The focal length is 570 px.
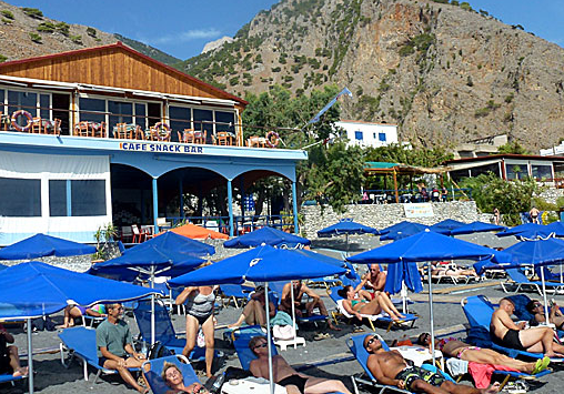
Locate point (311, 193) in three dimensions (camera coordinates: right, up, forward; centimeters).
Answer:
(163, 18, 3217)

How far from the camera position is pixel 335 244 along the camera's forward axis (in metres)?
27.1

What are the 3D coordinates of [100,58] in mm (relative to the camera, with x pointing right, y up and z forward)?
(-7163, 5468, 22420)

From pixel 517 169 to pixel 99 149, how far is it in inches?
1448

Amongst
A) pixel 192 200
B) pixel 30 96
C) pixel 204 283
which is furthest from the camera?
pixel 192 200

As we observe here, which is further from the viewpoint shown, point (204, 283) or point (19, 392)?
point (19, 392)

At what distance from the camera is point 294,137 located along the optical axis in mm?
38233

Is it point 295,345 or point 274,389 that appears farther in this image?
point 295,345

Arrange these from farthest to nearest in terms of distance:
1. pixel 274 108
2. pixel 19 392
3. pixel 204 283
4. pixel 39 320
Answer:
pixel 274 108 → pixel 39 320 → pixel 19 392 → pixel 204 283

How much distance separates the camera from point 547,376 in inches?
286

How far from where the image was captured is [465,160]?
4727cm

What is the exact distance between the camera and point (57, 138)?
18837 millimetres

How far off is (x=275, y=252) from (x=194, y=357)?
3049 millimetres

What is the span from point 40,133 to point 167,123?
5.48 metres

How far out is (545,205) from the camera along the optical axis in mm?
37554

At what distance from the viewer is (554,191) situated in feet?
133

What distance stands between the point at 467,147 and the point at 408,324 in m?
53.3

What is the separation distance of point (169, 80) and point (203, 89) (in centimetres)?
163

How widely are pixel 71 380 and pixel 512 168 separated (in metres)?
45.1

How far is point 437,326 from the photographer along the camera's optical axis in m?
10.8

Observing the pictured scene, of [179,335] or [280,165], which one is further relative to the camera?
[280,165]

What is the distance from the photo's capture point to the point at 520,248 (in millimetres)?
9497

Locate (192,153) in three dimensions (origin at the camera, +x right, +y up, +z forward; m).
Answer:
(-3.40, 1.64, 21.68)
